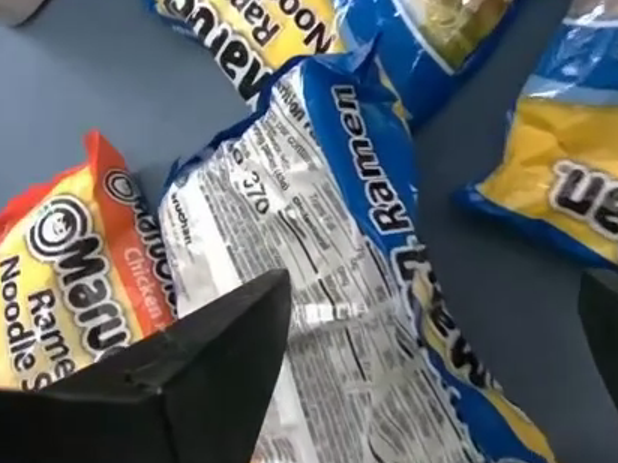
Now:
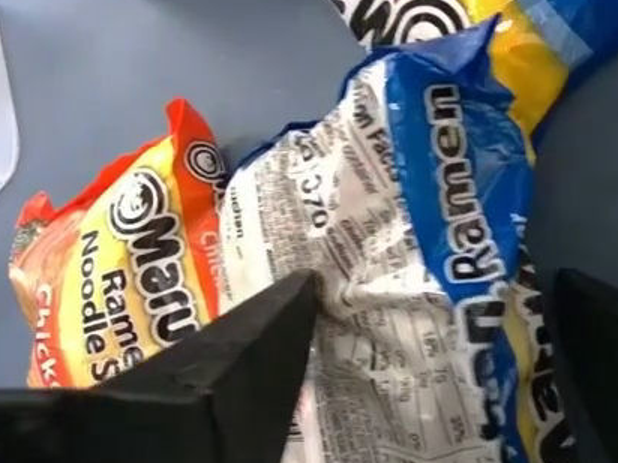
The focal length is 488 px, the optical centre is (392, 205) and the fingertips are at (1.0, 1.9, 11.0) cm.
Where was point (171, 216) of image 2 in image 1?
[95, 237]
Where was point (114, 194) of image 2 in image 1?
[32, 220]
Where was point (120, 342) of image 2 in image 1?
[51, 356]
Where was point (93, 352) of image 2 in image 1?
[23, 370]
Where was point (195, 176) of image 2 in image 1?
[115, 199]
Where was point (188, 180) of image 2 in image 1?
[108, 203]
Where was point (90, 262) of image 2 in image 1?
[13, 286]
